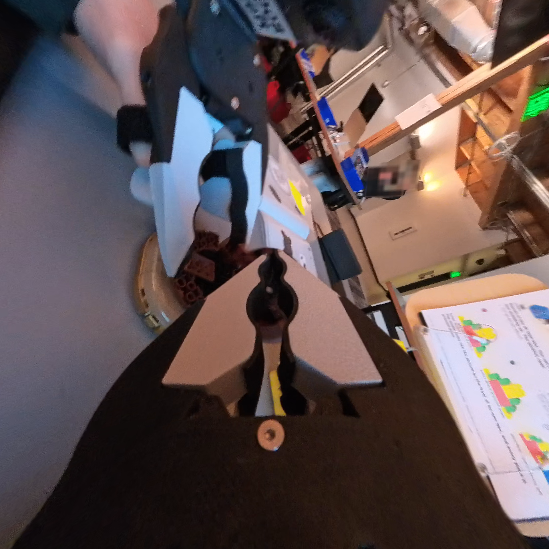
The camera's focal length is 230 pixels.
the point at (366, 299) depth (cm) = 468.3
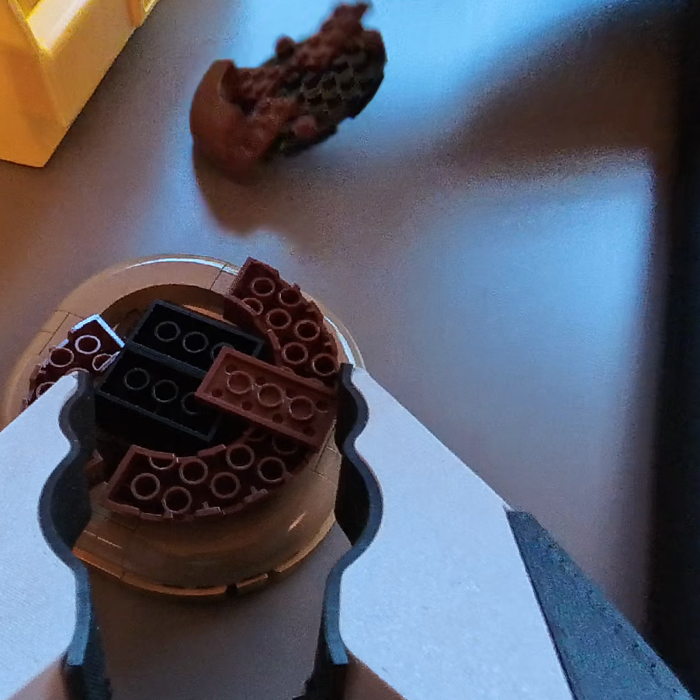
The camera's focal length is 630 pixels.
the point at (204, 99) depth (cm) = 23.0
